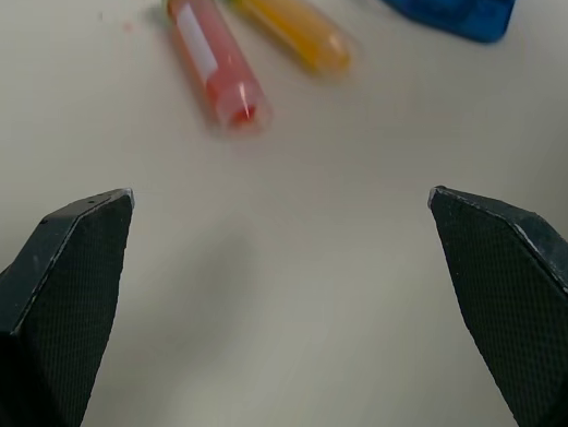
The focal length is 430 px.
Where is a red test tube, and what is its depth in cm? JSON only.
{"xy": [236, 98], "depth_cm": 22.4}
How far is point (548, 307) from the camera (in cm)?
6.3
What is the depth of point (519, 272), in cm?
6.9
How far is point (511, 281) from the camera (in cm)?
7.1
